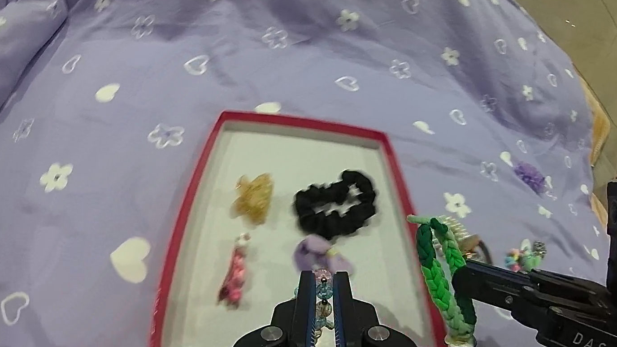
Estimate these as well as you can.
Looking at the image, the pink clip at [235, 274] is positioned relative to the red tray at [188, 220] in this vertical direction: down.
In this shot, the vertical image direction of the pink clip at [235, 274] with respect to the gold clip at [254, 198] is down.
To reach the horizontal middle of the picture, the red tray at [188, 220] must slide right.
